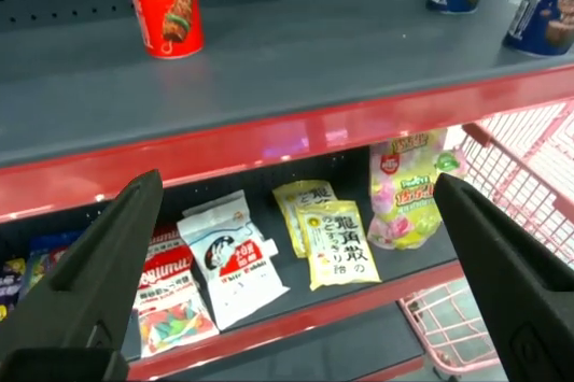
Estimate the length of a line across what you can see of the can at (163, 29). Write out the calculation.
Actual span ≈ 6.4 cm
Endpoints: (141, 29), (201, 29)
Span in pixels = 201 - 141 = 60 px
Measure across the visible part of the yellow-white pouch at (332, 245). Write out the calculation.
Actual span ≈ 12.3 cm
Endpoints: (306, 250), (365, 239)
Span in pixels = √((365 - 306)² + (250 - 239)²) = 60 px
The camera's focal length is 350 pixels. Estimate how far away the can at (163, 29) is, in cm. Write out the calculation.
Distance = focal length · actual span / span in pixels = 350 · 6.4 / 60 = 37.3 cm
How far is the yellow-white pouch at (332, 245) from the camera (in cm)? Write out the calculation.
Distance = focal length · actual span / span in pixels = 350 · 12.3 / 60 = 71.8 cm
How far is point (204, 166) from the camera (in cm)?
30.2
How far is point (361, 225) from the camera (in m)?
0.720
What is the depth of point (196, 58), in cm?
38.5
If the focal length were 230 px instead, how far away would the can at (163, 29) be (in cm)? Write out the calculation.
Distance = focal length · actual span / span in pixels = 230 · 6.4 / 60 = 24.5 cm
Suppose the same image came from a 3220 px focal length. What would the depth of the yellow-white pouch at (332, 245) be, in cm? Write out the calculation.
Distance = focal length · actual span / span in pixels = 3220 · 12.3 / 60 = 660.1 cm
